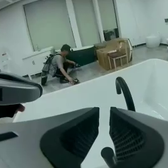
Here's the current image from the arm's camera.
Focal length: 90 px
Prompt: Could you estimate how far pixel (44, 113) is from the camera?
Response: 0.95 m

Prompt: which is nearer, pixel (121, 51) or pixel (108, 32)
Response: Pixel (121, 51)

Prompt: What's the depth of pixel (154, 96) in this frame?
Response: 0.89 m

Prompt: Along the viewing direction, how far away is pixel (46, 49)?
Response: 2.99 m

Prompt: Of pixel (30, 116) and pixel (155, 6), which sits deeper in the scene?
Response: Pixel (155, 6)

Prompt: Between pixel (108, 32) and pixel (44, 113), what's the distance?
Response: 3.53 m

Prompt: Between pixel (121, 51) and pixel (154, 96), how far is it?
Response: 1.44 m

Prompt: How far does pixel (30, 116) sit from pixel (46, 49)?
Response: 2.60 m

